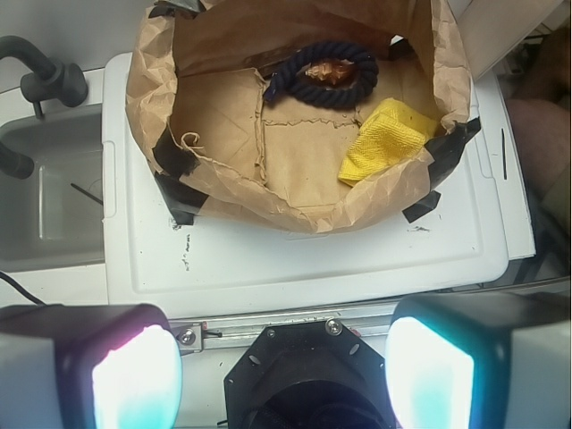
[request] Find how much deeper the sink near (45, 189) is than the desk near (295, 260) in this image.
Options: 16.0 in | 4.2 in | 8.2 in
[reply] 4.2 in
[request] What's the distance between the sink near (45, 189) and the desk near (295, 260)?
Options: 69.4 in | 14.4 in | 6.6 in | 31.6 in
[reply] 14.4 in
[request] Along the viewing direction, how far away is the spot at pixel (466, 277)?
Options: 11.1 in | 6.8 in
[reply] 11.1 in
[request] Of the spot at pixel (255, 287) and the spot at pixel (86, 281), which has the smaller depth?
Options: the spot at pixel (86, 281) | the spot at pixel (255, 287)
[reply] the spot at pixel (255, 287)
[request] Depth reading at the spot at pixel (171, 151)?
Options: 35.9 in | 7.6 in | 3.5 in | 16.5 in
[reply] 7.6 in
[request] Depth reading at the spot at pixel (238, 124)?
Options: 7.9 in | 5.3 in | 3.6 in | 11.7 in
[reply] 11.7 in
